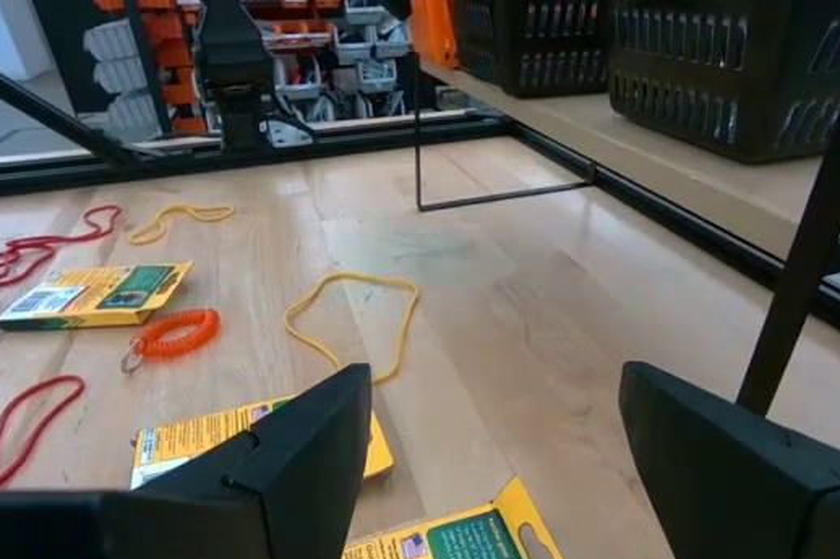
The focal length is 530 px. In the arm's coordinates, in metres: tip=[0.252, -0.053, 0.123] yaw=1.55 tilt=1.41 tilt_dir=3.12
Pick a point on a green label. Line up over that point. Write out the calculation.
Green label: pixel (471, 541)
Where the gripper would land: below the picture
Offset right in the picture: about -0.004 m
Offset up in the picture: about 0.053 m
Picture right, in the arm's axes = (cos(yaw), sin(yaw)) = (cos(1.55), sin(1.55)) = (0.021, 1.000)
Picture up, in the arm's axes = (-sin(yaw), cos(yaw)) = (-1.000, 0.021)
Move = offset right * picture right + offset up * picture up = -0.004 * (0.021, 1.000) + 0.053 * (-1.000, 0.021) = (-0.053, -0.003) m
New position = tip + move = (0.252, -0.053) + (-0.053, -0.003) = (0.199, -0.056) m
Length of the move = sqrt((-0.053)^2 + (-0.003)^2) = 0.053 m
Lined up before moving (within 0.02 m)? 0.053 >= 0.02, so no
